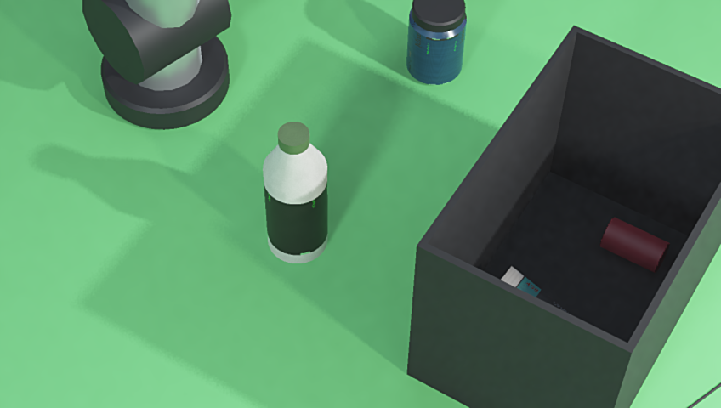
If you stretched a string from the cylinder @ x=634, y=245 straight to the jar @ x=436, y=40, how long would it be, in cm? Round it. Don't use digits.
Thirty-one centimetres

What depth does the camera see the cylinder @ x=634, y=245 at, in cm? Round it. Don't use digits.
One hundred forty-five centimetres

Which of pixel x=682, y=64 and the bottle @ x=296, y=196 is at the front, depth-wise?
The bottle @ x=296, y=196

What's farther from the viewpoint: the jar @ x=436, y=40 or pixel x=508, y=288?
The jar @ x=436, y=40

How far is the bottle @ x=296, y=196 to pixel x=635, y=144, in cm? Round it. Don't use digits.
Thirty-four centimetres

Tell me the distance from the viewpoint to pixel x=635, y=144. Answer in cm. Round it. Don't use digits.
One hundred forty-four centimetres

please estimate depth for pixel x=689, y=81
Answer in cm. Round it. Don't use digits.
One hundred thirty-four centimetres

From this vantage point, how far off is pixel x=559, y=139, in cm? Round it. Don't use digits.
One hundred fifty centimetres

